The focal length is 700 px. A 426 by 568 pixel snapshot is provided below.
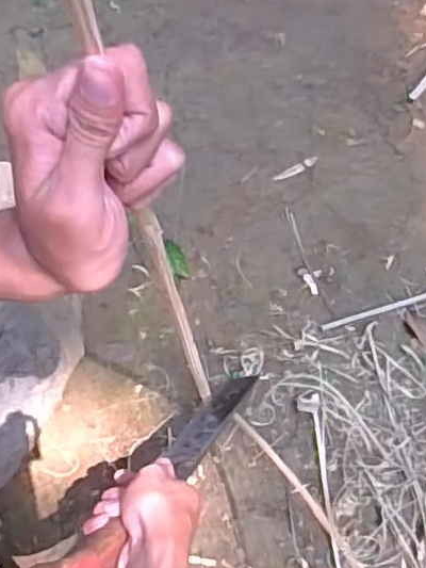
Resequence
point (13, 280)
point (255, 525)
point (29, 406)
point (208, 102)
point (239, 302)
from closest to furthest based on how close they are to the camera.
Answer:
point (13, 280) → point (29, 406) → point (255, 525) → point (239, 302) → point (208, 102)

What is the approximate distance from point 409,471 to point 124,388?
331mm

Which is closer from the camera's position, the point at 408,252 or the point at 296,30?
the point at 408,252

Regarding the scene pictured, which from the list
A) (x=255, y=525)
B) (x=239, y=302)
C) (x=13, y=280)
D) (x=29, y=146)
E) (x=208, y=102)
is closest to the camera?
(x=29, y=146)

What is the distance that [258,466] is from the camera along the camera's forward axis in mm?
764

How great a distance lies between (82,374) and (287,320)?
24.2 centimetres

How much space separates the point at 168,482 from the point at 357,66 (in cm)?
64.8

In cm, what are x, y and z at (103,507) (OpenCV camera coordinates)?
(-8.0, 16.4, 51.3)

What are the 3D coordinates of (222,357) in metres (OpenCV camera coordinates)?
(0.011, 0.085, 0.808)

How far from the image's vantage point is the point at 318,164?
2.947ft

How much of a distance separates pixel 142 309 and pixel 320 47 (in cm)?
42.5

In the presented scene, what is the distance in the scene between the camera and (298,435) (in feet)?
2.534

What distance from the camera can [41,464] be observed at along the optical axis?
0.773 metres

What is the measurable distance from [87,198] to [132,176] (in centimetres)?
3.6

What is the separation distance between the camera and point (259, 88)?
3.043ft

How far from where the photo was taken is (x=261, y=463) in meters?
0.766

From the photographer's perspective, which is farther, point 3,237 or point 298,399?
point 298,399

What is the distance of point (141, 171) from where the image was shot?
1.009ft

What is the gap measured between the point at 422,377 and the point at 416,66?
42.0 cm

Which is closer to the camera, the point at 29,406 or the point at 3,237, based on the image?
the point at 3,237

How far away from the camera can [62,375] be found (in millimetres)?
670

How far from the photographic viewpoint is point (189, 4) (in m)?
0.983

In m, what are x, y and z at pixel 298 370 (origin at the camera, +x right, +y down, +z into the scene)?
(0.099, 0.100, 0.803)
